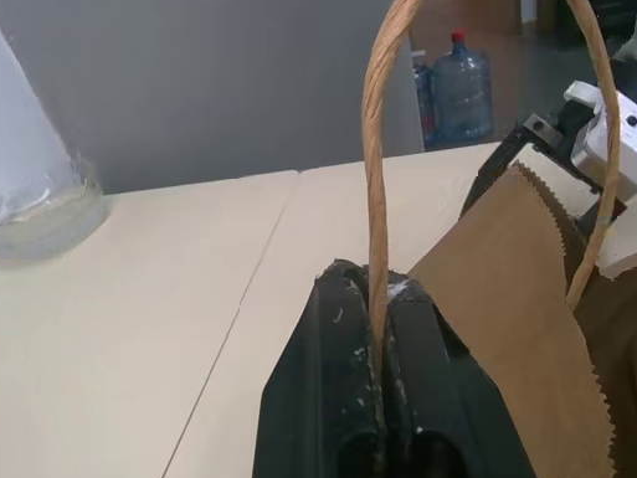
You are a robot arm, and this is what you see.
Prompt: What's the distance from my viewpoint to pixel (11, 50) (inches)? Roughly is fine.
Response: 27 in

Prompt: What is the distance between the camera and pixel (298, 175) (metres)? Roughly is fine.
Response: 0.61 m

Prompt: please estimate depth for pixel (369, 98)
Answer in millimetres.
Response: 76 mm

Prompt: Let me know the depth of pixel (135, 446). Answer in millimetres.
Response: 319 mm

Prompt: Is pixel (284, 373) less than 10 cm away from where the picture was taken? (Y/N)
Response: Y

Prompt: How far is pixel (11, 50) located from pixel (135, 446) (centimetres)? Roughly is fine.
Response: 63 cm

